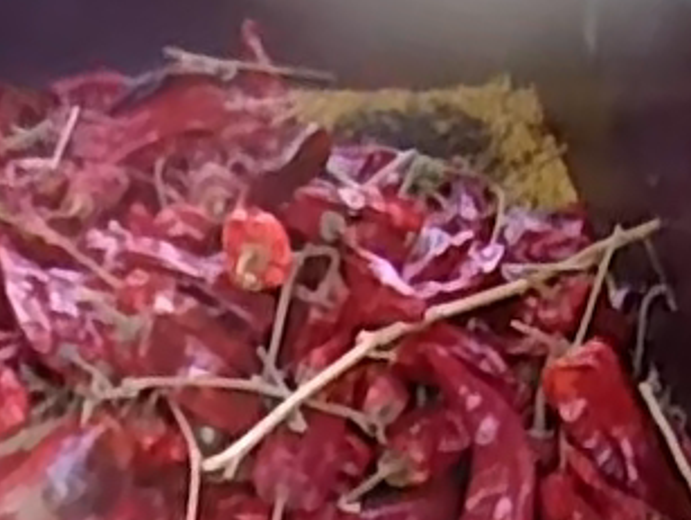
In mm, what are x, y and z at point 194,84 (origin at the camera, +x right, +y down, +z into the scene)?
(-79, -92, 759)

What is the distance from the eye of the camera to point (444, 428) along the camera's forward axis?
1.986ft

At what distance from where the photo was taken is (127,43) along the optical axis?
3.365 ft

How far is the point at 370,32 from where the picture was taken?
105.1cm

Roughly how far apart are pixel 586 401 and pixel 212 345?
0.160m

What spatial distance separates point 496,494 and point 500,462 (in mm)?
14

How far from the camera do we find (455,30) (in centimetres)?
105.0

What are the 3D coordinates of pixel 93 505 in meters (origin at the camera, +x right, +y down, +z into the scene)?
(-0.098, 0.096, 0.551)

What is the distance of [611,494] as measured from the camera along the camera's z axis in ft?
1.823

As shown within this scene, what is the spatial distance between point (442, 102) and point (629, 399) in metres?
0.483

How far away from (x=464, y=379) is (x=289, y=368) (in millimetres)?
76

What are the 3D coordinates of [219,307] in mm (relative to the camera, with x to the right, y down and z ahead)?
(-54, 21, 613)

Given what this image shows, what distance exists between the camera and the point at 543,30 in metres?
1.040

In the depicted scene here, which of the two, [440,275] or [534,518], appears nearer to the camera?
[534,518]

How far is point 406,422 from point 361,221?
0.098 meters

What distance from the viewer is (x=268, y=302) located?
2.015 feet

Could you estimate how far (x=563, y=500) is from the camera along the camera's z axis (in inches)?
22.10

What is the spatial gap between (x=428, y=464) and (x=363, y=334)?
6.3 cm

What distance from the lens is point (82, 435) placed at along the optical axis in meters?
0.550
